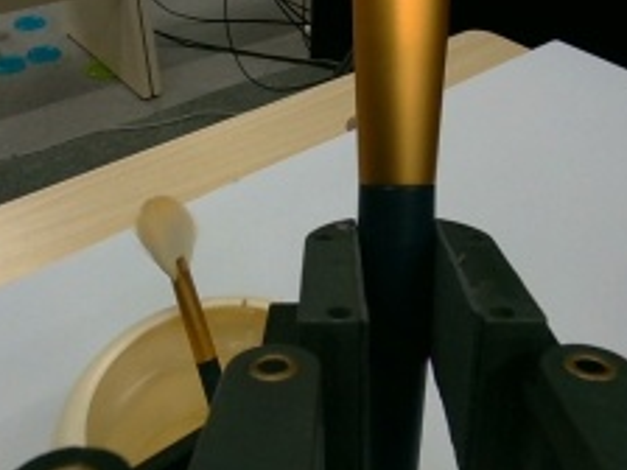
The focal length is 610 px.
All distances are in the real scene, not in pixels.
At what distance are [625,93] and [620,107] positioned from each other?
0.108 feet

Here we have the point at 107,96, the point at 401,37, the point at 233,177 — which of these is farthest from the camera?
the point at 107,96

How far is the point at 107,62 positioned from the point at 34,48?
29.1 centimetres

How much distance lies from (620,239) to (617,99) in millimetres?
206

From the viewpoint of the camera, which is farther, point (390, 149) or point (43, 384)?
point (43, 384)

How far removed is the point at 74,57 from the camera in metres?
1.912

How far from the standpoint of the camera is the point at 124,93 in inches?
69.65

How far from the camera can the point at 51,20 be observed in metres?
2.090

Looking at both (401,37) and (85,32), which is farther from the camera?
(85,32)

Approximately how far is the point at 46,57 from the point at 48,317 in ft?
5.941

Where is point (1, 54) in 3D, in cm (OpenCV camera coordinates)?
(-95.5, -55.5, 190.3)

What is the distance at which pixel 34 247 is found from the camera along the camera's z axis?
0.398m

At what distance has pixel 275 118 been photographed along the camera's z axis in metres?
0.522

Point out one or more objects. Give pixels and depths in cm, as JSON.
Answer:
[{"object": "holder", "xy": [118, 384], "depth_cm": 20.4}, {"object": "short brush", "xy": [177, 278], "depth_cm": 19.6}]

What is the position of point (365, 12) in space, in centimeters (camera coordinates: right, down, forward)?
(0.7, -3.2, 8.6)

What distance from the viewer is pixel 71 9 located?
1906 millimetres

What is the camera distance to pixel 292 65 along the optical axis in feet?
6.296

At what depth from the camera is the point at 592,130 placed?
0.501 metres
